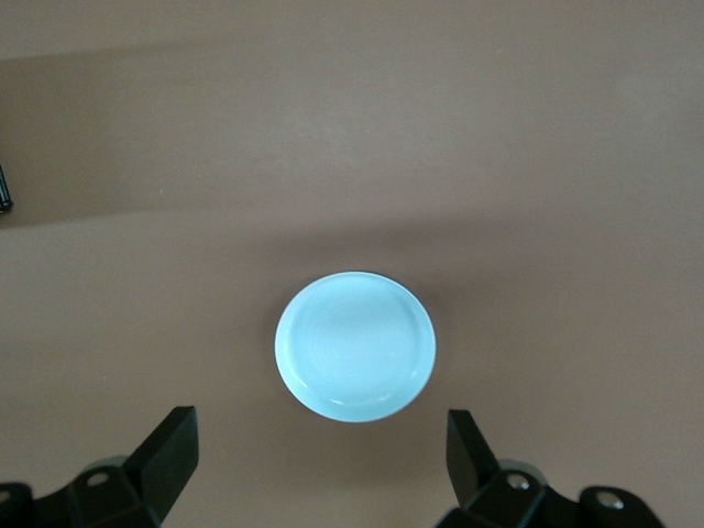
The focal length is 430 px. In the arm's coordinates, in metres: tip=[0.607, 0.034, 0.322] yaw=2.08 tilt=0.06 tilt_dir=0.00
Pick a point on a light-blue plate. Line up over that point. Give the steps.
Light-blue plate: at (355, 336)
Going straight down, the gripper lands at: (351, 269)
Offset right in the picture ≈ 0.005 m
Offset up in the picture ≈ -0.079 m
Picture right, in the arm's axes = (cos(yaw), sin(yaw)) = (cos(2.08), sin(2.08)) = (-0.487, 0.873)
Picture up, in the arm's axes = (-sin(yaw), cos(yaw)) = (-0.873, -0.487)
Move = offset right · picture right + offset up · picture up = 0.005 · (-0.487, 0.873) + (-0.079) · (-0.873, -0.487) = (0.067, 0.043) m
Goal = tip + move = (0.607, 0.034) + (0.067, 0.043) = (0.674, 0.077) m
Length of the move = √(0.067² + 0.043²) = 0.080 m
Lined up before the move (within 0.02 m)? 0.080 ≥ 0.02, so no
